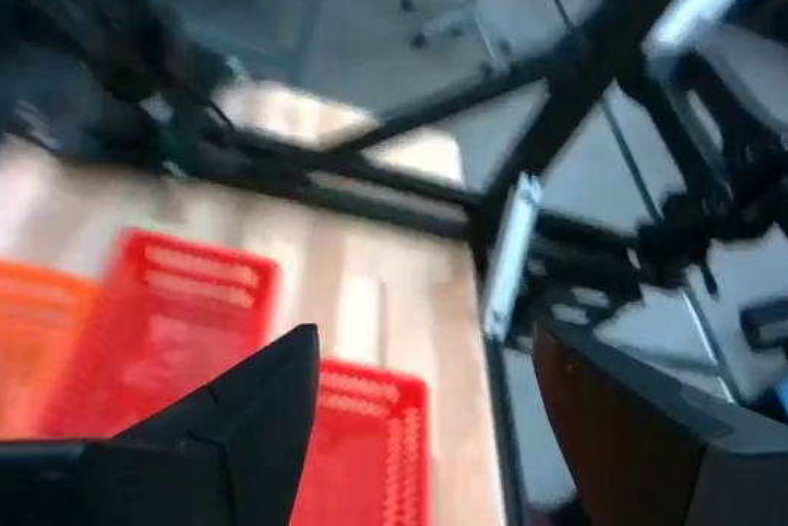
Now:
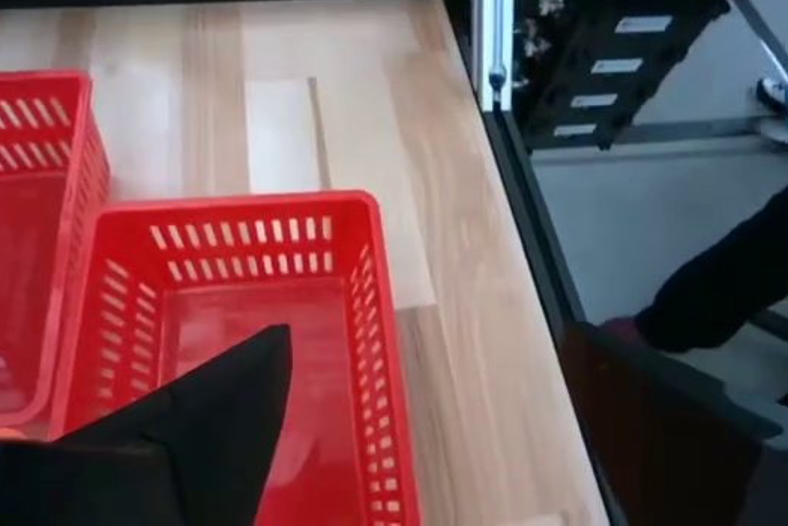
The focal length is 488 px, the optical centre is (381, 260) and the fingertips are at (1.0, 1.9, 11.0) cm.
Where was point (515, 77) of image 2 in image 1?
[508, 315]
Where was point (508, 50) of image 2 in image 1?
[509, 297]
